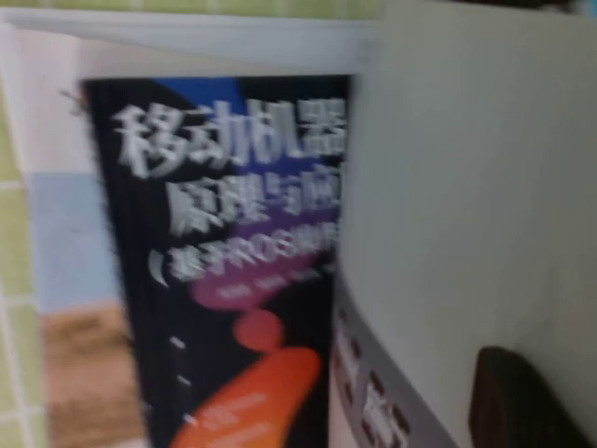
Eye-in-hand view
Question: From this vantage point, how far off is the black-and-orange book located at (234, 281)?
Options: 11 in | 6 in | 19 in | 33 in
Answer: 11 in

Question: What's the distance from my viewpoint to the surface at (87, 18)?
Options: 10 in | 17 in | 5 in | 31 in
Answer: 10 in

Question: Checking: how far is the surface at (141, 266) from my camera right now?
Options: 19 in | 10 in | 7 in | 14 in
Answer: 10 in

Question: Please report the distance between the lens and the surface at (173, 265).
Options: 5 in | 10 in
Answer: 10 in

